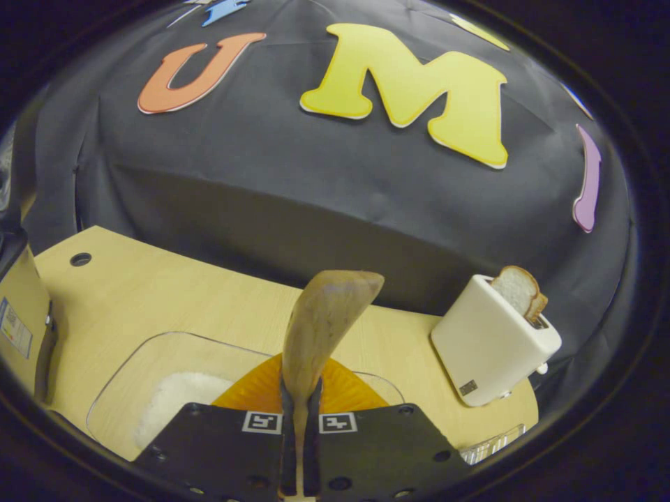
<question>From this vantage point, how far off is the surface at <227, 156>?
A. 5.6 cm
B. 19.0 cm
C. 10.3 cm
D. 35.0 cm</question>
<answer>D</answer>
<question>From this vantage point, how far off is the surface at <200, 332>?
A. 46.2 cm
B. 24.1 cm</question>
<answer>B</answer>
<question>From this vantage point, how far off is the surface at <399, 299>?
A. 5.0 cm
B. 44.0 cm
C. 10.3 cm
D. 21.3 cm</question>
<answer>B</answer>
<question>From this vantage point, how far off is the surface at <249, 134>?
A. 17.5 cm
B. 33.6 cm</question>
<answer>B</answer>
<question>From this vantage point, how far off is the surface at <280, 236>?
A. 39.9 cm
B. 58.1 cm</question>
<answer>A</answer>
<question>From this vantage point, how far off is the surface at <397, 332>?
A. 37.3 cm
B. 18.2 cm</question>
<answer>A</answer>
